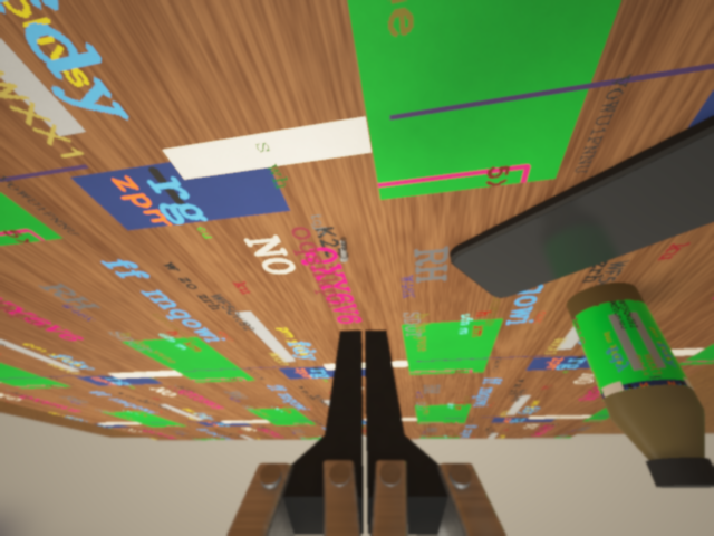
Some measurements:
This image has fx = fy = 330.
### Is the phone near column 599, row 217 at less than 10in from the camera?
yes

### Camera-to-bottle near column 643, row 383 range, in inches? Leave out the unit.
8.0

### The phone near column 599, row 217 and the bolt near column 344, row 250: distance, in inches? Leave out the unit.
5.7

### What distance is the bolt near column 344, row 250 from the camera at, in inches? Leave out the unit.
8.4

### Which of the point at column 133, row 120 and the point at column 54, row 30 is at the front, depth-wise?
point at column 54, row 30

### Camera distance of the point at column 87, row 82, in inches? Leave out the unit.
5.3

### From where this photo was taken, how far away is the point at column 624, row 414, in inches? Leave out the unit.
8.2

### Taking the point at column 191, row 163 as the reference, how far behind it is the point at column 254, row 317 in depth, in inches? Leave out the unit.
5.3

